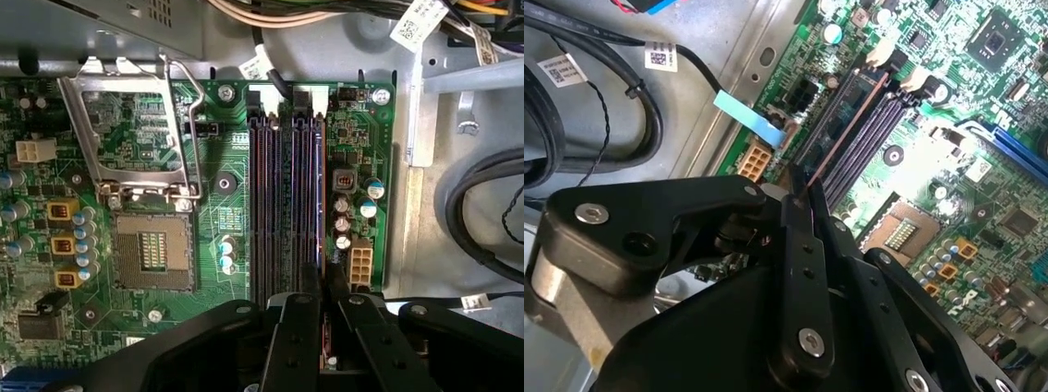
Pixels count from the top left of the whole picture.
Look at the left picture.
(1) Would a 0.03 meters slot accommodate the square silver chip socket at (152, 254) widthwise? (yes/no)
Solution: No
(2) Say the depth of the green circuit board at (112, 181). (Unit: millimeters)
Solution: 178 millimeters
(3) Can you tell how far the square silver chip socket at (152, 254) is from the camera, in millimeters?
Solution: 188 millimeters
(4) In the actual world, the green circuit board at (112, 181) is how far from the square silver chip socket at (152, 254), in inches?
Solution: 1.7 inches
